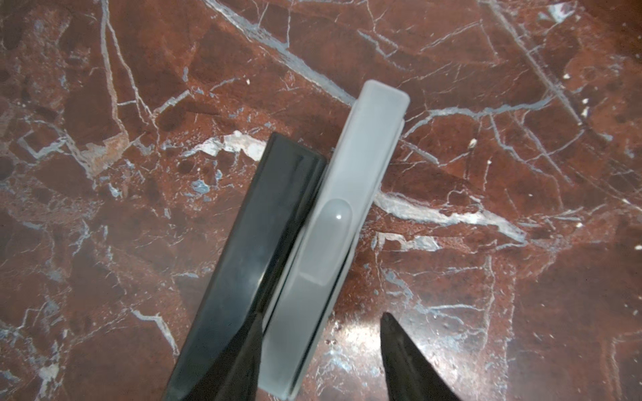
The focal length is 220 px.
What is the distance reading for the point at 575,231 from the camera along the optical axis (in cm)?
11.9

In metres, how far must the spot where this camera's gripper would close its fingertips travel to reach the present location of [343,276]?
0.021

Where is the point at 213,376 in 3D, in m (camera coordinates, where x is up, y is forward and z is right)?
(-0.047, 0.064, -0.030)

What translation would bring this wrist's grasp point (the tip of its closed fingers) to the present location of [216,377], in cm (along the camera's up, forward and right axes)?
(0.3, -3.1, -3.0)

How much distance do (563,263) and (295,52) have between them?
0.183 meters

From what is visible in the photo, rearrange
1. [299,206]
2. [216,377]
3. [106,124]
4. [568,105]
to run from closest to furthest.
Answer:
[216,377] < [299,206] < [568,105] < [106,124]

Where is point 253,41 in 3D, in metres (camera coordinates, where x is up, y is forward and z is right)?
(0.087, 0.133, -0.039)

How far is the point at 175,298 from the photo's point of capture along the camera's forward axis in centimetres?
13.6

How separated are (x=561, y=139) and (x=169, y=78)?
0.225m

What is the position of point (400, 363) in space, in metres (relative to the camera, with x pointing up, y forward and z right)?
(-0.048, 0.070, 0.025)

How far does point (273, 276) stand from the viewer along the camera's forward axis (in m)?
0.097

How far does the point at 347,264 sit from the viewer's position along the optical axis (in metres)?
0.097

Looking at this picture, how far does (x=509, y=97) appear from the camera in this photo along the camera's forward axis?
0.122 m

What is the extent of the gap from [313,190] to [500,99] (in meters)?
0.116

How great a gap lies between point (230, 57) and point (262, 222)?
101 mm

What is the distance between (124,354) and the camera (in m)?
0.138

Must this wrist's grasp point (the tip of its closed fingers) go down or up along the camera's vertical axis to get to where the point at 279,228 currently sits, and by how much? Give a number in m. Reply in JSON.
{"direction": "up", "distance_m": 0.039}

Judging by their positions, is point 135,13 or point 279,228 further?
point 135,13

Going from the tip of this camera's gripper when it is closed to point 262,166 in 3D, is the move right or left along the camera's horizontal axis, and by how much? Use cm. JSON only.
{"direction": "left", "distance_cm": 2.4}

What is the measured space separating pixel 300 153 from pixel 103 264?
0.146 meters

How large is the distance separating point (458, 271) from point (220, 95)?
0.167 m

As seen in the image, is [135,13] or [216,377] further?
[135,13]

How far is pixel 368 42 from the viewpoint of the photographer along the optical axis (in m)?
0.128

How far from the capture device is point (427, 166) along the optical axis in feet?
0.411

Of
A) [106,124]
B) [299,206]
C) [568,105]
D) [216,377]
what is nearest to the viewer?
[216,377]

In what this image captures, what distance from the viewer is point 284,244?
0.313 feet
